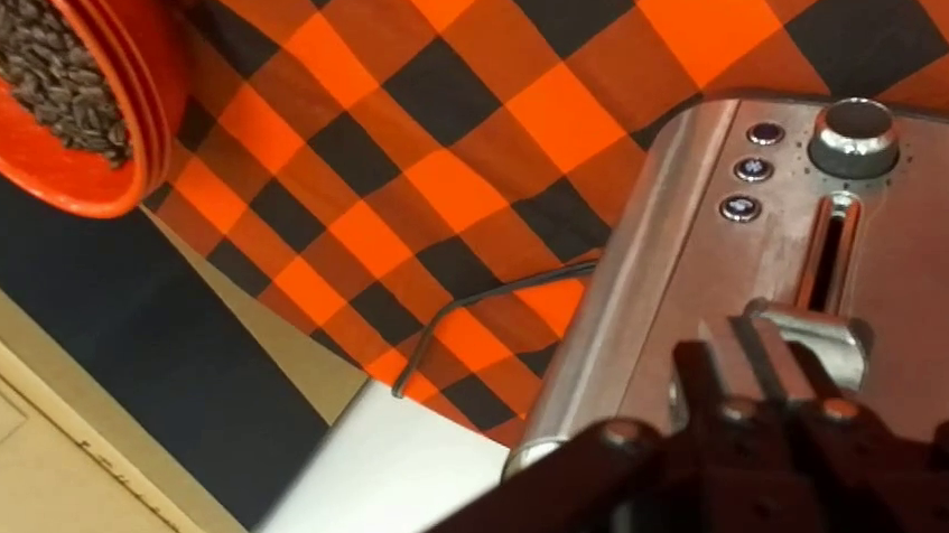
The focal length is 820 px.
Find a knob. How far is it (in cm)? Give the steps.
Position in the image: (855, 141)
Edges: (811, 139), (896, 139)
Apparent size = 896 - 811 = 85 px
Physical size ≈ 2.6 cm
Distance from the camera = focal length * physical size / apparent size = 820 * 2.6 / 85 = 25.1 cm
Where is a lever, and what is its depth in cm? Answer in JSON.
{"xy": [837, 345], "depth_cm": 20.3}
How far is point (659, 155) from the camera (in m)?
0.298
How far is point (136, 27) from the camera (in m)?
0.355
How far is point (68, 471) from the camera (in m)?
0.817
